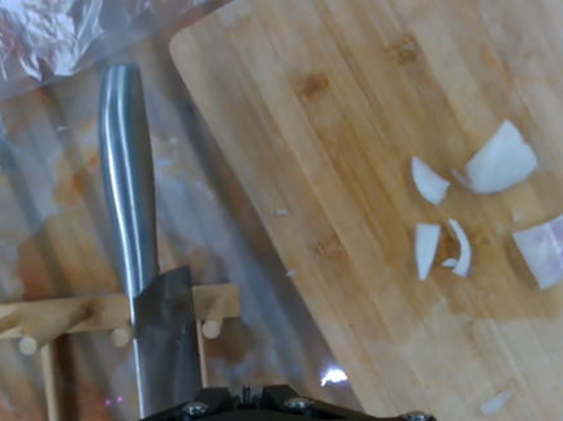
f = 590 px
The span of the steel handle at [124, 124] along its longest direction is 115 millimetres.
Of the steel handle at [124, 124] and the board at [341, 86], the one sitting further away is the board.
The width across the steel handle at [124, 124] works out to 24 millimetres.
